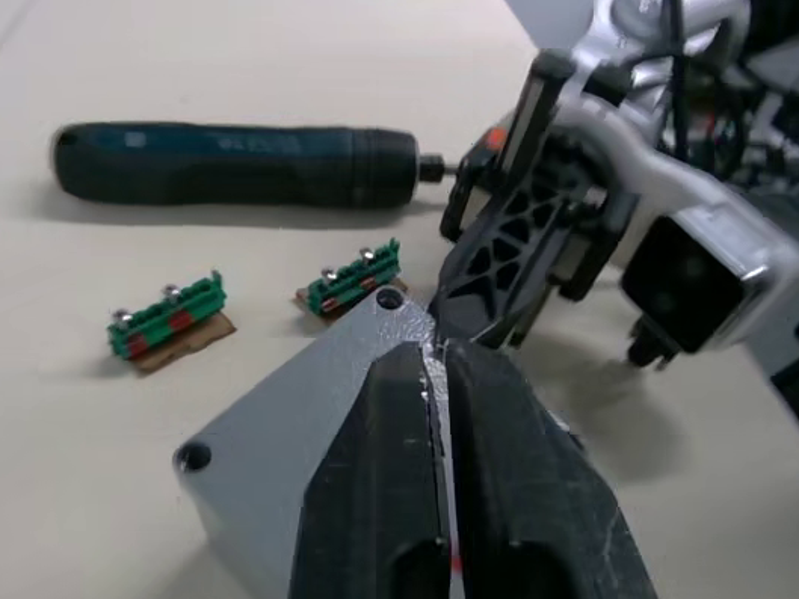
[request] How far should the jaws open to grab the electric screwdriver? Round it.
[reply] 4cm
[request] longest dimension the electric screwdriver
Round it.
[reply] 19cm
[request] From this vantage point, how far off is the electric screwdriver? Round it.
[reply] 27cm
